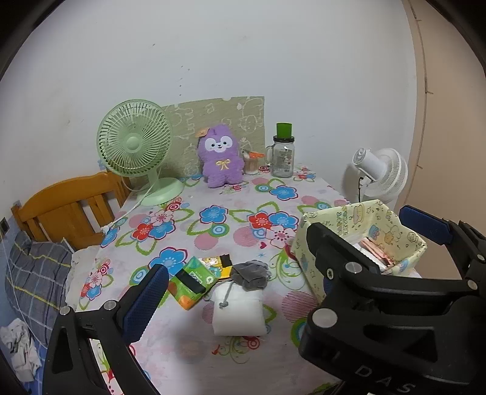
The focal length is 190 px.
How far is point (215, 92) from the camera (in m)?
0.558
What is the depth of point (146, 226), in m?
0.446
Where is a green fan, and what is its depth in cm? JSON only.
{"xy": [137, 143], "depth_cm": 38.6}
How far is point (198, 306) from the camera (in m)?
0.267
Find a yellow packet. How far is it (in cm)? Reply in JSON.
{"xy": [217, 266], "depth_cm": 30.6}
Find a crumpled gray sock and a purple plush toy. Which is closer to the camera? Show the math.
Crumpled gray sock: pixel (251, 273), depth ≈ 26.5 cm
Purple plush toy: pixel (221, 155), depth ≈ 57.4 cm
Depths: 26.5 < 57.4
Answer: crumpled gray sock
